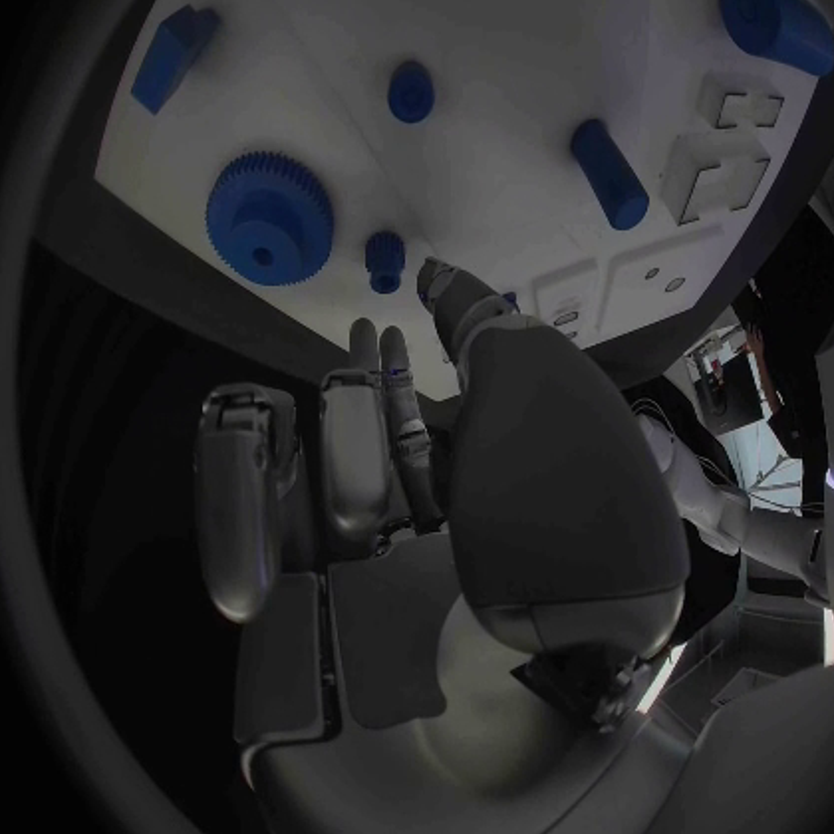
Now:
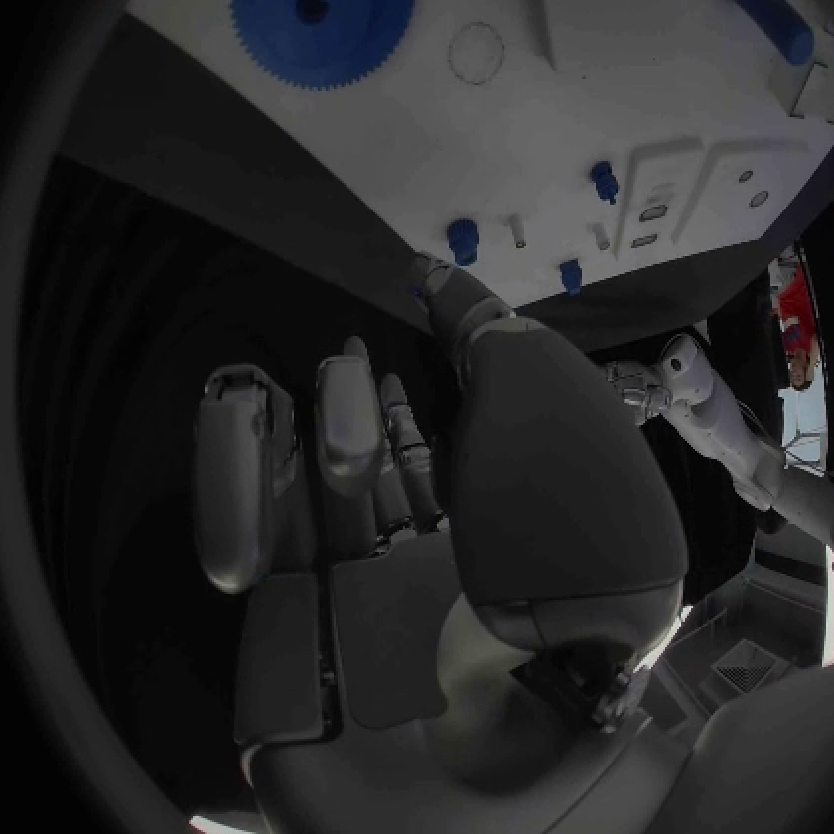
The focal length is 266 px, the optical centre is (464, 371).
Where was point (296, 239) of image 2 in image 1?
[273, 355]
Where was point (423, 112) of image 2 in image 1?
[354, 286]
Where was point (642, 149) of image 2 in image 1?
[540, 279]
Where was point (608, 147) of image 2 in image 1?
[510, 283]
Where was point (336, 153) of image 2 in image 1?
[296, 311]
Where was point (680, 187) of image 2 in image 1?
[585, 297]
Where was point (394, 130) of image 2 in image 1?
[335, 298]
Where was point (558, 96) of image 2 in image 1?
[454, 262]
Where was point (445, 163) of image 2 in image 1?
[377, 313]
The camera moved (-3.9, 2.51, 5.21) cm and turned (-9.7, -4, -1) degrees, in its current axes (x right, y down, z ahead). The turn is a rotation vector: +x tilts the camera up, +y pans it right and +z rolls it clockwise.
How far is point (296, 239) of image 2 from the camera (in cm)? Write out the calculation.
Match in image 1: (273, 355)
Lens distortion: too large to triangulate
Estimated depth ~ 15.6 cm
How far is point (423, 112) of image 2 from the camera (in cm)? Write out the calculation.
Match in image 1: (354, 286)
Lens distortion: too large to triangulate
Estimated depth ~ 9.9 cm
